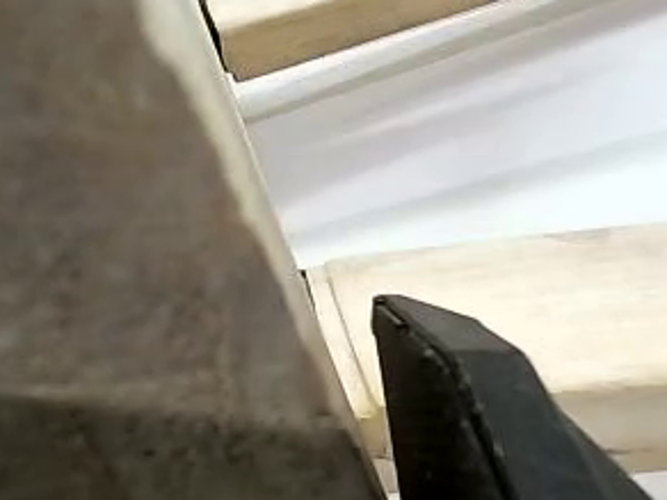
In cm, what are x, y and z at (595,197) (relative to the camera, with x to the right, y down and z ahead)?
(6.9, -1.4, 20.1)

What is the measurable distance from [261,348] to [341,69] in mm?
229

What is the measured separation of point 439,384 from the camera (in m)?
0.072

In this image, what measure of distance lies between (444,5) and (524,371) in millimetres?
207

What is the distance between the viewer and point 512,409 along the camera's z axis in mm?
68

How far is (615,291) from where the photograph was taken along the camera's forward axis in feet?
0.451

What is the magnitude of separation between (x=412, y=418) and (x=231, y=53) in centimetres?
18.8

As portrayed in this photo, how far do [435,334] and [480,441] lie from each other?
0.017 metres

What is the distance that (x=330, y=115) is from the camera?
9.79 inches

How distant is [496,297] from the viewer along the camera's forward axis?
5.45 inches

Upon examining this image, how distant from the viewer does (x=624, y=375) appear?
12.5 centimetres

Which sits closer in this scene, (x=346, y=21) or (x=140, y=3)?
(x=140, y=3)

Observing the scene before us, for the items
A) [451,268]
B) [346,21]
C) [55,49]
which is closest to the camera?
[55,49]

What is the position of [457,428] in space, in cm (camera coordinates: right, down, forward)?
(1.1, 1.7, 6.7)

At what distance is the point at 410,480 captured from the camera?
0.079 m

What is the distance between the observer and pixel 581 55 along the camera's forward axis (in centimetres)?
25.2

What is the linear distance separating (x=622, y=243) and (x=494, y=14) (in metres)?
0.161

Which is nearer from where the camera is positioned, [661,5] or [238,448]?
[238,448]

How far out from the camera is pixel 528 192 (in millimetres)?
206

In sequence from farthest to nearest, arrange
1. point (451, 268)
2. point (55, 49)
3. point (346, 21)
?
point (346, 21) → point (451, 268) → point (55, 49)

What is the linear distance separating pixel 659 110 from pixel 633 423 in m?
0.129

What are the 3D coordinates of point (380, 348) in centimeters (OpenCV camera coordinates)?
(0.6, 1.3, 9.1)

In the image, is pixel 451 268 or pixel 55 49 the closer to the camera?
pixel 55 49
